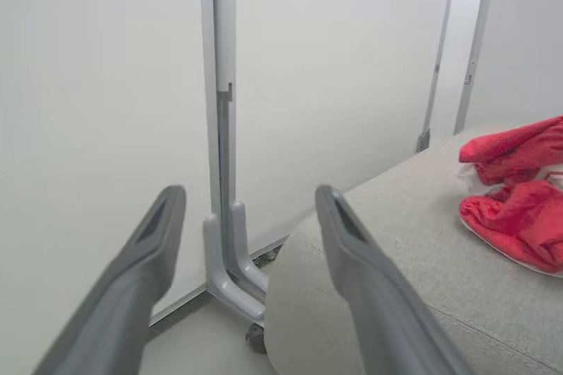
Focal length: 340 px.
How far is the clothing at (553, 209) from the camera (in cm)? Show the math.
Real size ≈ 16.4 cm
Opposite edges: (544, 121), (561, 277)
Size in the image = √((561 - 544)² + (277 - 121)²) = 157 px
Depth = focal length × real size / size in the image = 340 × 16.4 / 157 = 35.5 cm
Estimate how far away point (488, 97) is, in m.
1.363
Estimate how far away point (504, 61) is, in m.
1.281
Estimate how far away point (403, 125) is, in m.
1.339
